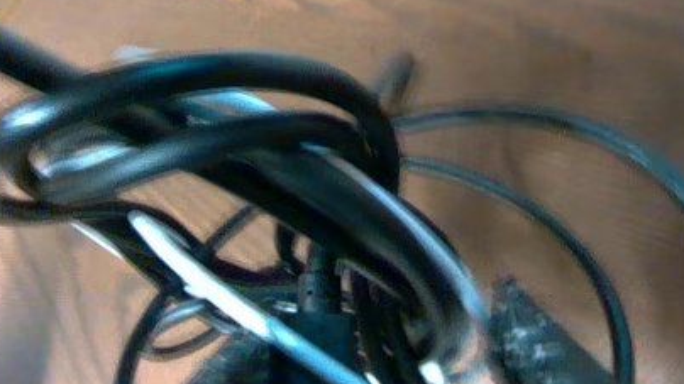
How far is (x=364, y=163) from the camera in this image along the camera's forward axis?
0.09 metres

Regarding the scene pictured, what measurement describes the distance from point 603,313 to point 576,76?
102 millimetres

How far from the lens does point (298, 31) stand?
36.2cm

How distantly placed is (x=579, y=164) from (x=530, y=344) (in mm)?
159

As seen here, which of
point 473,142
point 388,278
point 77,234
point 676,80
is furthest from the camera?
point 77,234

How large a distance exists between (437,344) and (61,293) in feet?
1.17

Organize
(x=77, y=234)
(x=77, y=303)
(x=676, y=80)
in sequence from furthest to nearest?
(x=77, y=234) > (x=77, y=303) > (x=676, y=80)

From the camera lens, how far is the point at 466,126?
255 millimetres

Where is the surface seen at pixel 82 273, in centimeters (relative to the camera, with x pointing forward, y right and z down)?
(38.7, -17.5, 5.4)

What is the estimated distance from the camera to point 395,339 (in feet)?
0.35

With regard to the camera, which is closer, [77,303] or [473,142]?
[473,142]

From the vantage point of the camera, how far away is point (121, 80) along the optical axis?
0.07 meters

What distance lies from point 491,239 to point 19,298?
359 millimetres

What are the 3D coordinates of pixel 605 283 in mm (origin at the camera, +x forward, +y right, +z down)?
(193, 94, 33)

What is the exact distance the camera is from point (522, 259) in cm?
21.4

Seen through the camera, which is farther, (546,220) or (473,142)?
(473,142)

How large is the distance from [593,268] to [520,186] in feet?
0.15

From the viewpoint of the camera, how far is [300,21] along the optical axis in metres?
0.37

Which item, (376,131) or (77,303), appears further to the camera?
(77,303)

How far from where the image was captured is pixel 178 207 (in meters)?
0.35

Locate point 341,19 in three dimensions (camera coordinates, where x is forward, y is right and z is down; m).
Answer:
(0.342, 0.000, -0.109)

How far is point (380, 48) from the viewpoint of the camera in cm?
31.0
